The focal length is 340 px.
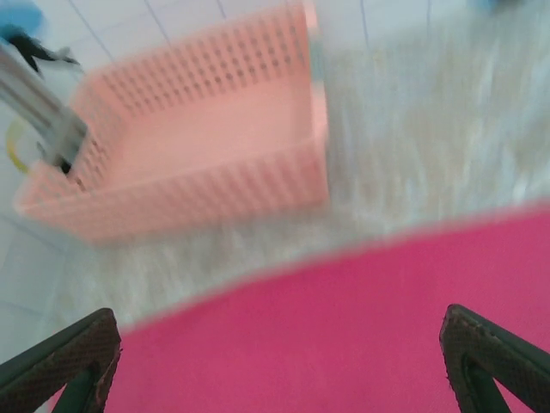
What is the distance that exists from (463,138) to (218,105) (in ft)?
0.900

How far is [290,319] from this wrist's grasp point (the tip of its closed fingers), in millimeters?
164

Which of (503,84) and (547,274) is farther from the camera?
(503,84)

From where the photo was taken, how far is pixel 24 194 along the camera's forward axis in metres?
0.311

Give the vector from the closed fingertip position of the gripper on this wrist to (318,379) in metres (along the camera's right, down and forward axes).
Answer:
(0.028, 0.081, 0.130)

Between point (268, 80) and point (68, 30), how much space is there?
0.231 m

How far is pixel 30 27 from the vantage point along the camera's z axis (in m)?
0.369

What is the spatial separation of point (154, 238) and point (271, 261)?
133mm

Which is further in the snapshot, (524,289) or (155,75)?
(155,75)

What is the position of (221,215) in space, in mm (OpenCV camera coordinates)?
(-49, 6, 315)

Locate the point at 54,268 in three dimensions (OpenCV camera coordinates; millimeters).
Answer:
(-270, 72, 410)

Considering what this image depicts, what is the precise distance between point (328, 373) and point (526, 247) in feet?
0.522

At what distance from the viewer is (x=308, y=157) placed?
239mm

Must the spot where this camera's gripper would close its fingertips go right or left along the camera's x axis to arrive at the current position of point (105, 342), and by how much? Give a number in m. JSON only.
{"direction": "left", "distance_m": 0.046}

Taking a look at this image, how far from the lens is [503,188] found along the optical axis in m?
0.253

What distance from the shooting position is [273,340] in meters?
0.249

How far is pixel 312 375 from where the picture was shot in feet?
0.748

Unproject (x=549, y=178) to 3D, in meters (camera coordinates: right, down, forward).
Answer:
(0.203, -0.023, 0.246)

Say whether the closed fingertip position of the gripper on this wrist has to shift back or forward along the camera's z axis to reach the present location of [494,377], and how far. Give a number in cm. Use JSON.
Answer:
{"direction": "back", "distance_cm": 2.3}

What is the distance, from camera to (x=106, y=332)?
8.9 centimetres

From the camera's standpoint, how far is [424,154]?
29.3 centimetres

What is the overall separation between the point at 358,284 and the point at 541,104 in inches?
8.63

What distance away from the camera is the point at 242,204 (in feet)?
0.972

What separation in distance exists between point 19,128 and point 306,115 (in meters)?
0.353

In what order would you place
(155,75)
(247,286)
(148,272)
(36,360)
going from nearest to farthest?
1. (36,360)
2. (247,286)
3. (148,272)
4. (155,75)

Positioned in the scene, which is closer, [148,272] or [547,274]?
[547,274]

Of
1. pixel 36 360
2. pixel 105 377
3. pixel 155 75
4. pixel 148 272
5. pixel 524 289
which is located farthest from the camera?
pixel 155 75
